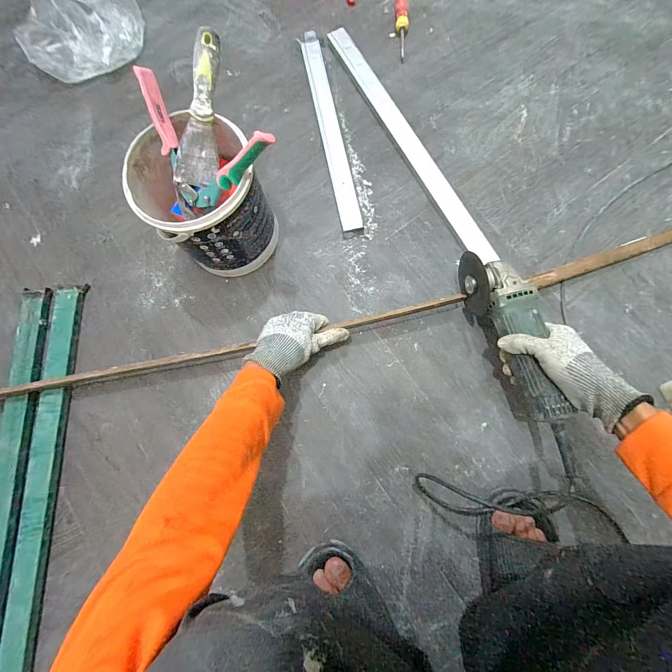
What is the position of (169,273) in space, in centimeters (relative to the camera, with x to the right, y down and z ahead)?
(-31.9, -12.1, 61.1)

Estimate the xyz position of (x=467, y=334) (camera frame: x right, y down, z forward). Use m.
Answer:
(0.235, -0.002, 0.572)

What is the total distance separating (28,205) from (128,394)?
44.5 cm

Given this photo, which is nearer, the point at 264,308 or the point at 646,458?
the point at 646,458

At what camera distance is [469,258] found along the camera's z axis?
50.8cm

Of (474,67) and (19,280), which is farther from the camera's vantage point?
(474,67)

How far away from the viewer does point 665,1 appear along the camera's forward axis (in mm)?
678

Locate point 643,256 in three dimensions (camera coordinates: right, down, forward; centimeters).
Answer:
(56.4, -14.6, 58.4)

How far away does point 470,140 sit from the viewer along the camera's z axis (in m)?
0.639

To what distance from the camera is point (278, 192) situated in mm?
622

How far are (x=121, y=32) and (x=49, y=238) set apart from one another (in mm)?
476

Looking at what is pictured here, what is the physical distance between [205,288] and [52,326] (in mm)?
287

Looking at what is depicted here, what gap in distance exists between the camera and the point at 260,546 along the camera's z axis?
0.525 meters

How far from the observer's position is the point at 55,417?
569 millimetres

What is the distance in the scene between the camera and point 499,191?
2.027ft

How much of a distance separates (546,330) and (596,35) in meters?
0.713

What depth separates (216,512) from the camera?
0.282 metres

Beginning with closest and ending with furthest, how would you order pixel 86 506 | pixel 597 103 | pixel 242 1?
1. pixel 86 506
2. pixel 597 103
3. pixel 242 1

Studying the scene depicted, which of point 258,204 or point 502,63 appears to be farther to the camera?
point 502,63

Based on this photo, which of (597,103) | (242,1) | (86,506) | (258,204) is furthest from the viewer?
(242,1)

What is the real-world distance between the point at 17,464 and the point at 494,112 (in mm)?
1118

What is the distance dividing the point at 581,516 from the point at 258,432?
1.756ft

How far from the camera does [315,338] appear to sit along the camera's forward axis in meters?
0.506
